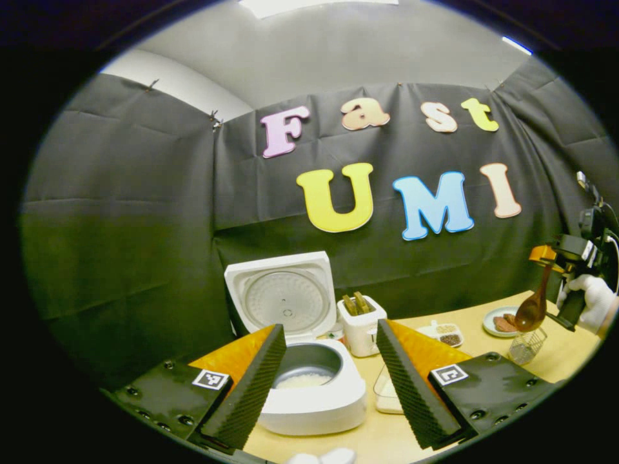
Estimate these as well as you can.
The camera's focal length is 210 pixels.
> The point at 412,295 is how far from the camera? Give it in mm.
828 millimeters.
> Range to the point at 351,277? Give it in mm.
905 millimeters.
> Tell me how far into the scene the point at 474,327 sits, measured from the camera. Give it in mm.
488 millimeters.
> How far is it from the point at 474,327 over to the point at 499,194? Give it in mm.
712 millimeters.
